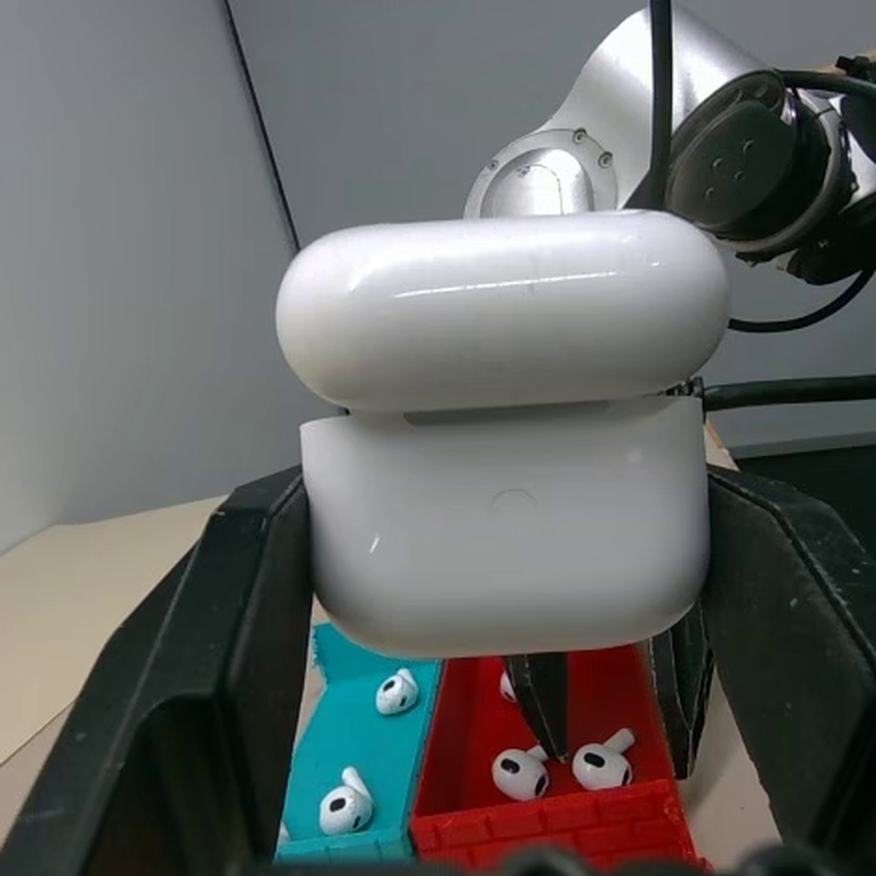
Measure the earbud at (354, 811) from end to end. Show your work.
True span ≈ 1.7 cm
Opposite edges: (329, 793), (369, 822)
Span in the image = sqrt((369 - 329)^2 + (822 - 793)^2) = 49 px
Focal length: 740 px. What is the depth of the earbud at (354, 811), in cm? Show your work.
Depth = focal length * true span / span in the image = 740 * 1.7 / 49 = 25.7 cm
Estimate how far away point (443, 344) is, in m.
0.08
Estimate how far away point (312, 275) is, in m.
0.08
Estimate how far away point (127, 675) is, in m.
0.06
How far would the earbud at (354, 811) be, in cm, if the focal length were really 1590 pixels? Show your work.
Depth = focal length * true span / span in the image = 1590 * 1.7 / 49 = 55.2 cm
